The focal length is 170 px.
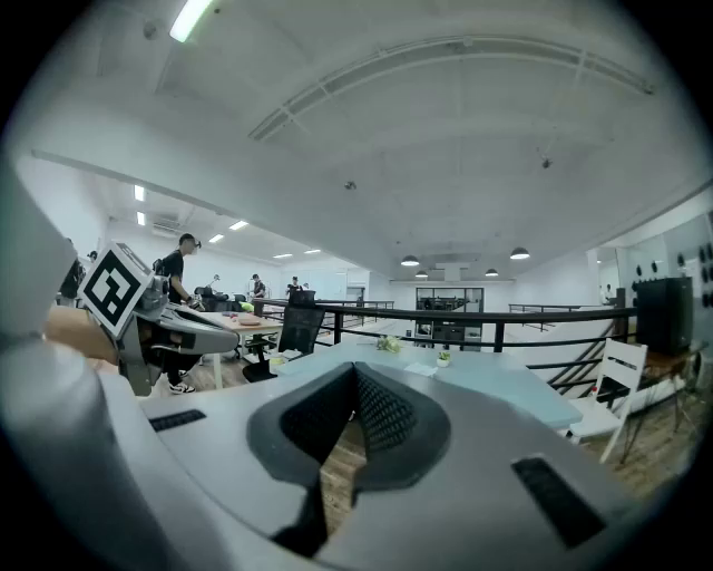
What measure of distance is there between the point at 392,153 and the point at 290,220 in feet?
7.26

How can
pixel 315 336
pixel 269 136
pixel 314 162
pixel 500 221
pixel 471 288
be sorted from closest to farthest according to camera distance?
pixel 315 336
pixel 269 136
pixel 314 162
pixel 500 221
pixel 471 288

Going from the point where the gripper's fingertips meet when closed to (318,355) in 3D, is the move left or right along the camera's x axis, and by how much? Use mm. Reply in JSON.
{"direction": "left", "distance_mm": 225}

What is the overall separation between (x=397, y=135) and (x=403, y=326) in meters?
7.01

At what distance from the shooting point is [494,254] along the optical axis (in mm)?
5379

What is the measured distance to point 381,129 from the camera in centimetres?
204.6

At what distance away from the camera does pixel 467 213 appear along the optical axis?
3.79 metres

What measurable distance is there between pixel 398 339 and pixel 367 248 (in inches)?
169.26

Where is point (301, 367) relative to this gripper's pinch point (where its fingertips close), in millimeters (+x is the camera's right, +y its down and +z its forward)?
(-264, 352, 628)

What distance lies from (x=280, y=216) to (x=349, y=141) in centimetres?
176.0

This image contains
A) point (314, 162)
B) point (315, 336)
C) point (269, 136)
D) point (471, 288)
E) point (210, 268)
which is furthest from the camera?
point (471, 288)

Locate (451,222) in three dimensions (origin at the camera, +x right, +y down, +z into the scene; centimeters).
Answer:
(267.3, -172.4, 429.5)

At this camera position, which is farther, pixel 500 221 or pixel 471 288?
pixel 471 288

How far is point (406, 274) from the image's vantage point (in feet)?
24.24

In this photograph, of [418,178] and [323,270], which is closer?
[418,178]

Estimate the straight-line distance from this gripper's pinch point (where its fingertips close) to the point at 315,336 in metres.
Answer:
1.49

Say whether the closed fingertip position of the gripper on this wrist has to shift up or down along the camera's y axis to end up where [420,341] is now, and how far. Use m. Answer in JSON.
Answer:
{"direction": "down", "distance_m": 0.422}

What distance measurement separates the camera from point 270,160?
225.4 cm

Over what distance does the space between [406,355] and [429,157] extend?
3.20 m

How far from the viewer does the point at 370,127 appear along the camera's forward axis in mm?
2022

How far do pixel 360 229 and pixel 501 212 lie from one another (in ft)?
12.66

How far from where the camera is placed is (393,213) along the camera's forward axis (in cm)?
425.3

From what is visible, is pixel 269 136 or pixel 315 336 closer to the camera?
pixel 315 336

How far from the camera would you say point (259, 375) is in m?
1.08

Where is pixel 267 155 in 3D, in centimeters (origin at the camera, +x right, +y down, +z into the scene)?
(-148.6, -210.2, 219.2)

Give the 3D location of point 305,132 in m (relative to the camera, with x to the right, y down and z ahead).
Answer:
(-0.829, -2.396, 2.082)

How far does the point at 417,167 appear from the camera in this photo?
2.72 metres
